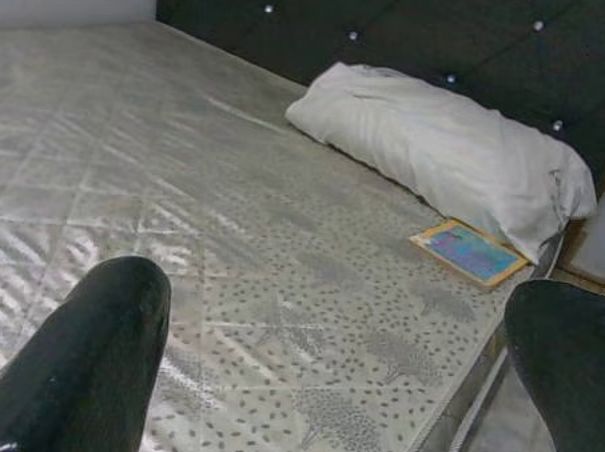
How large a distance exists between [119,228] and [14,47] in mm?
769

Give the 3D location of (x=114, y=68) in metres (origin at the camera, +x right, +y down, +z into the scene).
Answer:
(-0.444, -0.371, 1.308)

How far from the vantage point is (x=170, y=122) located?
1.122 m

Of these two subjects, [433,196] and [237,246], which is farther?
[433,196]

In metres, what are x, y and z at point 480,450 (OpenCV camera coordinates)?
(0.370, 0.468, 1.100)

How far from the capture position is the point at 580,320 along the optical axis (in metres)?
0.079

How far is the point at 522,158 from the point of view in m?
1.045

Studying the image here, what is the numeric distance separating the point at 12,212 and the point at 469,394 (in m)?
0.650

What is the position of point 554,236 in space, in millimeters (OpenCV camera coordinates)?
(493, 22, 1053)

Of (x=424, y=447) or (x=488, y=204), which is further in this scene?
(x=488, y=204)

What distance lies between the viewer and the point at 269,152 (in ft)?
3.643

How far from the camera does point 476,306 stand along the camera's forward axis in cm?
81.2

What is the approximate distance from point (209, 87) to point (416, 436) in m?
1.035

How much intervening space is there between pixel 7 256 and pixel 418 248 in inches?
24.08

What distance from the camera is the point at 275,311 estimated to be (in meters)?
0.693

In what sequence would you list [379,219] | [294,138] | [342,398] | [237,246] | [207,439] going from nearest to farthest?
[207,439]
[342,398]
[237,246]
[379,219]
[294,138]

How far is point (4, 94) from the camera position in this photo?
1053 millimetres

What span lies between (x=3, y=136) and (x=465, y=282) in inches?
31.30

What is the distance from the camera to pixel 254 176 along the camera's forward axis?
1003 mm

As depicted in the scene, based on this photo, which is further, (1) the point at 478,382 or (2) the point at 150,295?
(1) the point at 478,382

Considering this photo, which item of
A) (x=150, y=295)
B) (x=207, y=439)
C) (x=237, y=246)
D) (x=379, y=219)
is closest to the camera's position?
(x=150, y=295)

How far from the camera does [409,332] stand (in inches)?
28.30

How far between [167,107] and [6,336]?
0.729 metres
